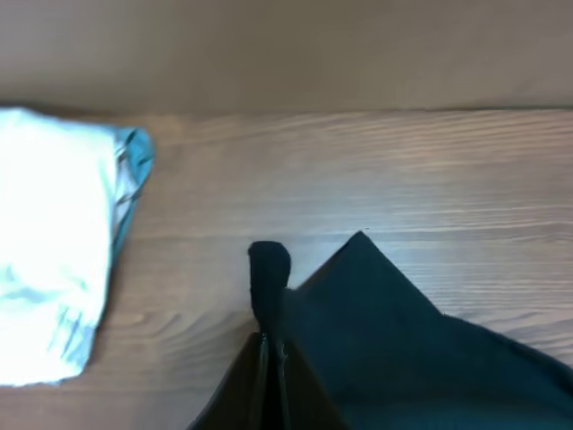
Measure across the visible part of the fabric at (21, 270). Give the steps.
Actual size ≈ 28.6 cm
Endpoints: (21, 109), (21, 384)
Size in pixels = 384 − 109 = 275 px
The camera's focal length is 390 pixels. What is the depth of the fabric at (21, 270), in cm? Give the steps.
Depth = focal length × actual size / size in pixels = 390 × 28.6 / 275 = 40.6 cm
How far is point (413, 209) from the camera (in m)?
0.47
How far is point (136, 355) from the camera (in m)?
0.43
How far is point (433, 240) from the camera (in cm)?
46.0
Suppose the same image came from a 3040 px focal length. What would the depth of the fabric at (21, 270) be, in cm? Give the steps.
Depth = focal length × actual size / size in pixels = 3040 × 28.6 / 275 = 316.2 cm
